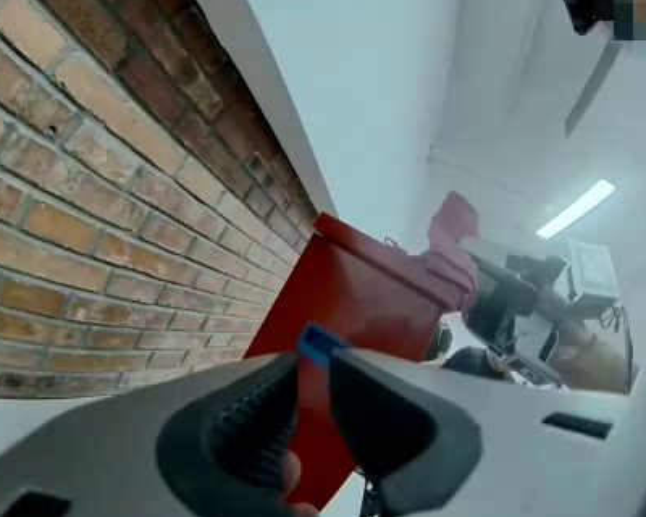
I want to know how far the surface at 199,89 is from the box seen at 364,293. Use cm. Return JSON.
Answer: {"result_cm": 40.3}
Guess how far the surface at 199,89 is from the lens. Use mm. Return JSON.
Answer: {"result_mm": 315}
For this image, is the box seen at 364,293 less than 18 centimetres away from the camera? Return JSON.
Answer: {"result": false}
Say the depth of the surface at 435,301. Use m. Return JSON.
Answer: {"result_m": 0.257}
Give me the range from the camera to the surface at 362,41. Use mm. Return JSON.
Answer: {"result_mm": 386}
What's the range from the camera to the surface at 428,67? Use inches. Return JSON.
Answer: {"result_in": 36.1}
